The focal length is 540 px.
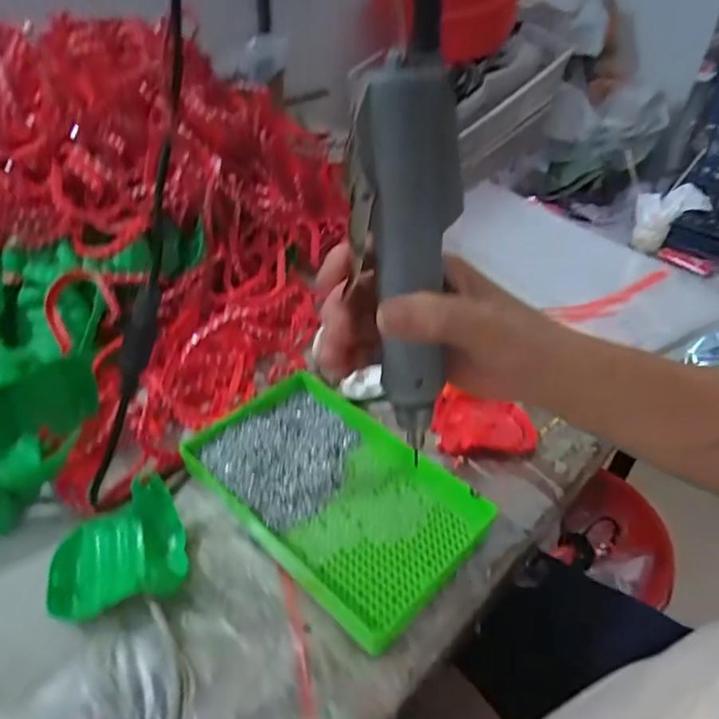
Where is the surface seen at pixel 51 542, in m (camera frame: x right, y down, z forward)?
(-0.258, 0.153, 0.451)

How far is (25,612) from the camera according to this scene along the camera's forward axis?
406mm

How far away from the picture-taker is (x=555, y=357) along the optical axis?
0.284 meters

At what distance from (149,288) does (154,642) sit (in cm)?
25.1

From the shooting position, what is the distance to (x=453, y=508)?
0.458 m

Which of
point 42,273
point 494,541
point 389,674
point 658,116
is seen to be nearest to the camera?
point 389,674

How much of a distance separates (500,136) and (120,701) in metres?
1.457

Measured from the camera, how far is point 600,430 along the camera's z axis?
314 mm

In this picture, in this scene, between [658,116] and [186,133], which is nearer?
[186,133]

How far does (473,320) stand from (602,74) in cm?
182.2

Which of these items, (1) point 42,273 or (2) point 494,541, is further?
(1) point 42,273

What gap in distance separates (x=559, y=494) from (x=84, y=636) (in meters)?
0.406

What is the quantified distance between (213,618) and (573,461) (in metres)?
0.346

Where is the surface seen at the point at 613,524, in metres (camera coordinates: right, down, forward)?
(0.466, 0.304, 0.989)

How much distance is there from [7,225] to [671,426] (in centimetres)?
67.0

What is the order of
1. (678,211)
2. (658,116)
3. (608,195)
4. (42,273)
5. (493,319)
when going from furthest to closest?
1. (608,195)
2. (658,116)
3. (678,211)
4. (42,273)
5. (493,319)

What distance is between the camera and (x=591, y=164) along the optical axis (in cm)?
175.5

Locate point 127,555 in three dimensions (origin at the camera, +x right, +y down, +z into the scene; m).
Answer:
(-0.176, 0.150, 0.410)

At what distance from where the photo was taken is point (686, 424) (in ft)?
1.031

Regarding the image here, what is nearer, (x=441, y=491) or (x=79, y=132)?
(x=441, y=491)

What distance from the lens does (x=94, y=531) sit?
42.7 centimetres

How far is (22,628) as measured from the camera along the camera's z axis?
1.298 feet

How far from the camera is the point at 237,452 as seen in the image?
486 mm
